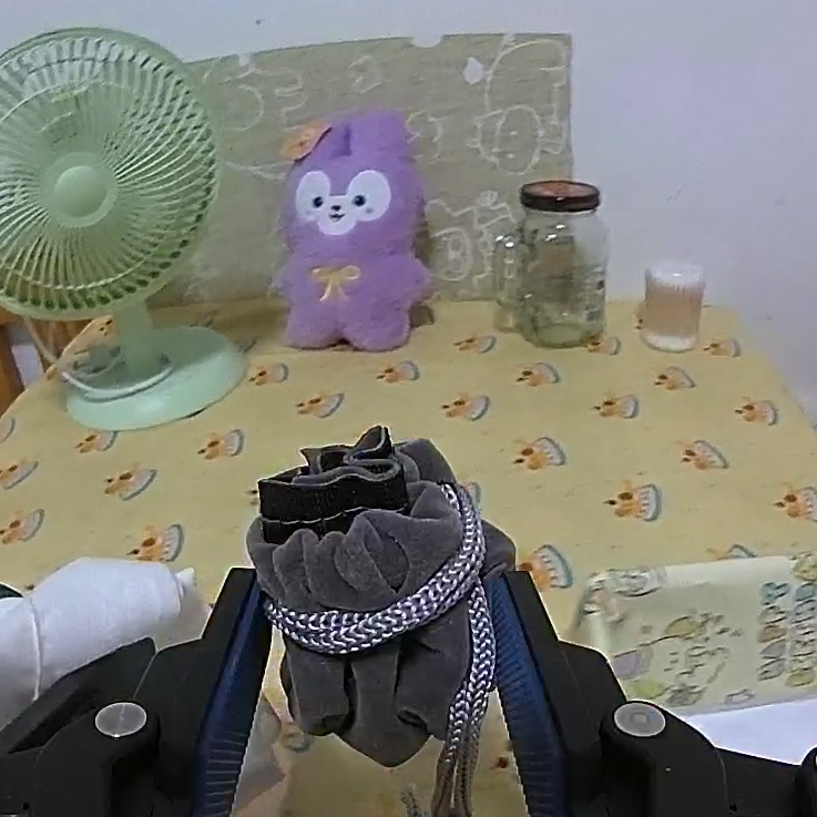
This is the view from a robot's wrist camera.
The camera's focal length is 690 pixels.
To stack the green desk fan near column 72, row 175 on top of the purple plush toy near column 349, row 279, which way across the picture must the green desk fan near column 72, row 175 be moved, right or left?
A) right
B) left
Answer: A
Suppose a lens blur is added that grows stronger with distance from the camera. Which of the purple plush toy near column 349, row 279 or the green desk fan near column 72, row 175 would be less blurred?
A) the green desk fan
B) the purple plush toy
Answer: A
Tap the green desk fan near column 72, row 175 on its side farthest from the purple plush toy near column 349, row 279. Does it scoot left or right as the camera sees it?
A) right
B) left
Answer: A
With only the camera's flash lighting them and equally reflective surfaces, which should I tell someone will look brighter, the purple plush toy near column 349, row 279 or the green desk fan near column 72, row 175?
A) the green desk fan
B) the purple plush toy
Answer: A
